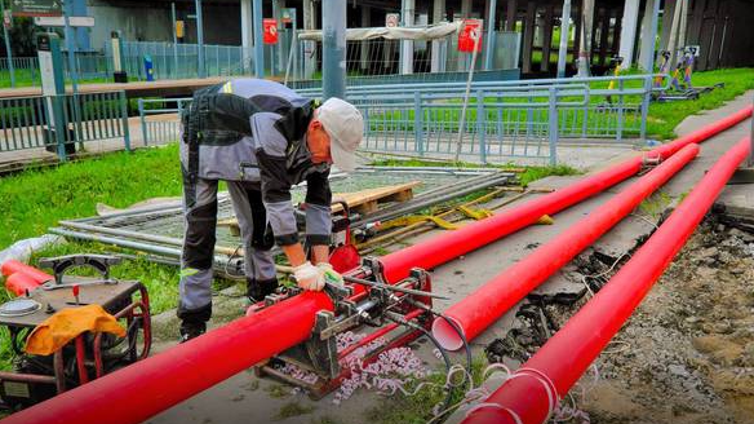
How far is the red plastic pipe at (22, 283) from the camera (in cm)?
436.7
